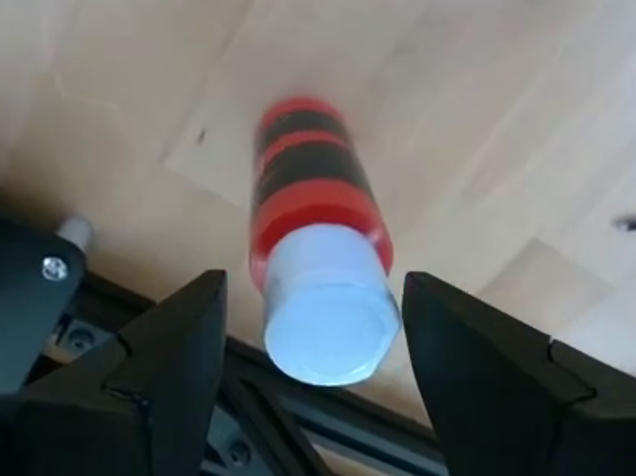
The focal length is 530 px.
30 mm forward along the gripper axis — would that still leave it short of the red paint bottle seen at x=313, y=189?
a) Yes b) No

b)

